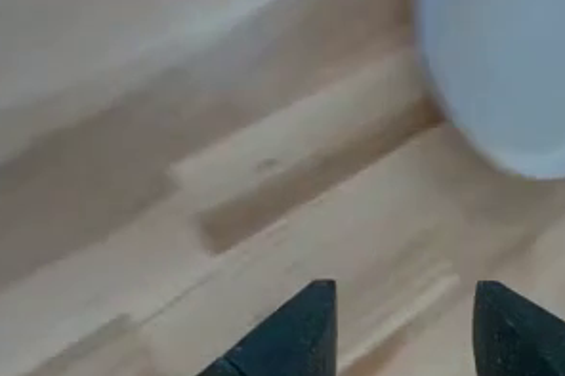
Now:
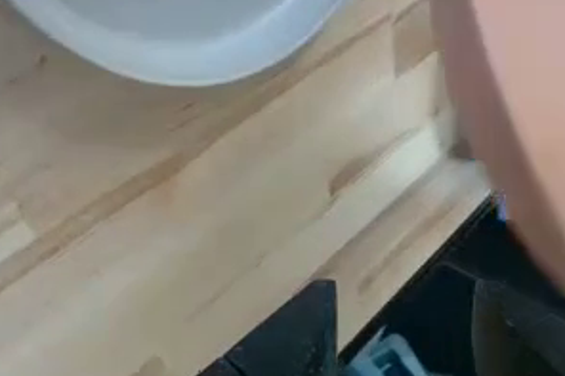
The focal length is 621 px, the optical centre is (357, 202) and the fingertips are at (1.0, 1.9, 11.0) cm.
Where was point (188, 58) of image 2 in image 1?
[542, 160]
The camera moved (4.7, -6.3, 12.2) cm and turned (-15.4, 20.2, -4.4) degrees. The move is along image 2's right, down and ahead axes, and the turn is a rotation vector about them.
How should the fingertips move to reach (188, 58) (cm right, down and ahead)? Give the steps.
In image 1: (542, 160)
Lens distortion: small
Without the rotation = (542, 160) rotated by (15.4, -20.2, 4.4) degrees = (330, -5)
Parallax in x = 330 − 188 = 142 px
Pixels from centre = 330 − 357 = -27 px
Depth = (focal length × move right − pixels from centre × move ahead) / parallax = (621 × 4.7 − (-27) × 12.2) / 142 = (2918.7 − (-329.4)) / 142 = 3248.1 / 142 = 22.9 cm
Right of the camera = (x − centre x) × depth / focal length = (188 − 357) × 22.9 / 621 = -6.2 cm
Down from the camera = (y − centre y) × depth / focal length = (58 − 202) × 22.9 / 621 = -5.3 cm
Offset = (right, down, depth) − fingertips = (-6.2, -5.3, 22.9) − (1.0, 1.9, 11.0) = (-7.2, -7.2, 11.9) cm
Would the fingertips close on that exact spot? no
